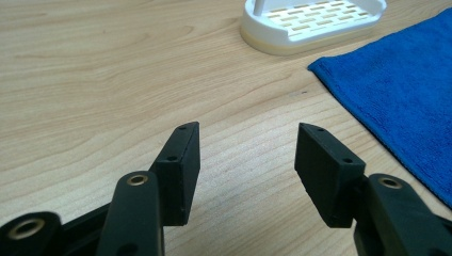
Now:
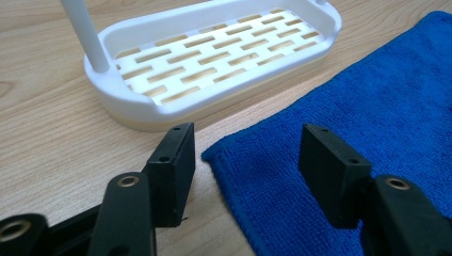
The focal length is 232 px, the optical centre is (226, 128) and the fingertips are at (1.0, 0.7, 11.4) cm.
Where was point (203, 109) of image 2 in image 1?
[307, 44]
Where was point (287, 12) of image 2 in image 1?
[345, 1]
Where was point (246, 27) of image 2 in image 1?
[322, 7]
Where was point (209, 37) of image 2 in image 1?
[300, 10]
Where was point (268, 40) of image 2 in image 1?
[337, 14]
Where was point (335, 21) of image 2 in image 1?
[381, 3]
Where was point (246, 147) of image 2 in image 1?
[334, 64]
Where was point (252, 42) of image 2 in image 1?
[327, 14]
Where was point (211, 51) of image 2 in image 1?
[304, 17]
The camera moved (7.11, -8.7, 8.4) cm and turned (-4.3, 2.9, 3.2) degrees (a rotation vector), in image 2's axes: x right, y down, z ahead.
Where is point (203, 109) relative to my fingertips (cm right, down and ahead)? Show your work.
Same point in image 1: (307, 44)
Lens distortion: small
Without the rotation = (307, 44) rotated by (4.3, -2.9, -3.2) degrees = (291, 21)
Shift in x = 291 - 203 = 88 px
Pixels from centre = 291 - 226 = 65 px
Depth = (focal length * move right - pixels from centre * move ahead) / shift = (232 * 7.11 - 65 * 8.4) / 88 = (1649.52 - 546) / 88 = 1103.52 / 88 = 12.5 cm
Right of the camera = (x - centre x) * depth / focal length = (203 - 226) * 12.5 / 232 = -1.2 cm
Down from the camera = (y - centre y) * depth / focal length = (109 - 128) * 12.5 / 232 = -1.0 cm
From the fingertips = (right, down, depth) - fingertips = (-1.2, -1.0, 12.5) - (1.0, 0.7, 11.4) = (-2.2, -1.7, 1.1) cm
Between the fingers? no
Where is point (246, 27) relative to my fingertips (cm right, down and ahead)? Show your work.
Same point in image 1: (322, 7)
Lens distortion: small
Without the rotation = (322, 7) rotated by (4.3, -2.9, -3.2) degrees = (305, -19)
Shift in x = 305 - 246 = 59 px
Pixels from centre = 305 - 226 = 79 px
Depth = (focal length * move right - pixels from centre * move ahead) / shift = (232 * 7.11 - 79 * 8.4) / 59 = (1649.52 - 663.6) / 59 = 985.92 / 59 = 16.7 cm
Right of the camera = (x - centre x) * depth / focal length = (246 - 226) * 16.7 / 232 = 1.4 cm
Down from the camera = (y - centre y) * depth / focal length = (27 - 128) * 16.7 / 232 = -7.3 cm
From the fingertips = (right, down, depth) - fingertips = (1.4, -7.3, 16.7) - (1.0, 0.7, 11.4) = (0.4, -8.0, 5.3) cm
Between the fingers? no
